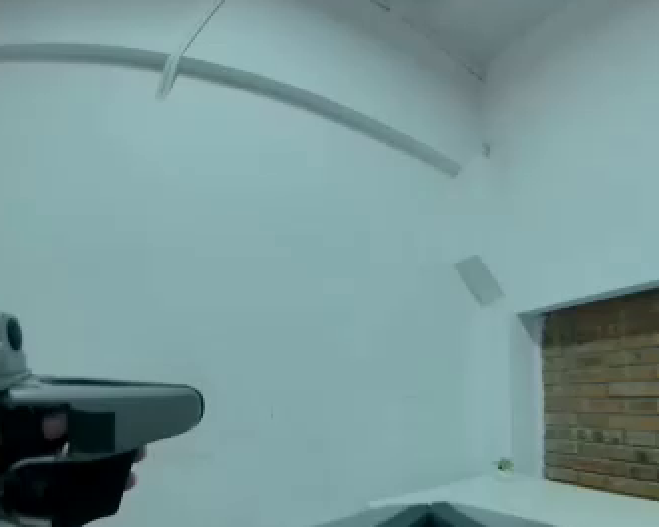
The distance from the camera to the table at 598,520 is 0.33 m.
Pixel 444,128 lies at roughly 1.41 m from the camera.
Seen from the camera, pixel 375,140 lies at a depth of 1.31 m.
In camera coordinates, pixel 542,442 has a depth of 0.85 m.
The distance from the camera to pixel 431,168 is 1.38 m.
